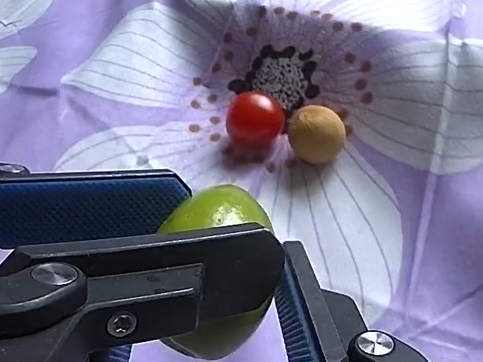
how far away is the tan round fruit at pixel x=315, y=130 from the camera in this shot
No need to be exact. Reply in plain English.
It's 209 mm away.

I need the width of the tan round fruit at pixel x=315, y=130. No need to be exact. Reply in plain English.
roughly 27 mm

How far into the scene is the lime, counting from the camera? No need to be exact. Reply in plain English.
It's roughly 112 mm from the lens.

